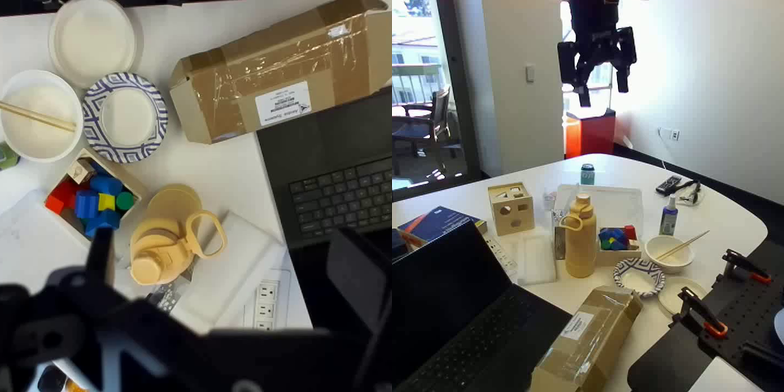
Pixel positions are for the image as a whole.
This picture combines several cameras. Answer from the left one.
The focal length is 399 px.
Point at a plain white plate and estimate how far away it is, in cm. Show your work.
Pixel: (92, 40)
Edge pixels: (50, 55), (130, 22)
Size in the image = sqrt((130 - 50)**2 + (55 - 22)**2) = 87 px
Real size ~ 14.7 cm
Distance from the camera = focal length * real size / size in the image = 399 * 14.7 / 87 = 67.4 cm
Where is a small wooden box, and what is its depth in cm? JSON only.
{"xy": [125, 175], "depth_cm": 72.1}
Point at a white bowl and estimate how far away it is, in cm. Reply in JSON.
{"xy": [39, 135], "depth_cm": 72.9}
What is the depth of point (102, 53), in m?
0.684
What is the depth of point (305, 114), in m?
0.624
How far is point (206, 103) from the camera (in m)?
0.613
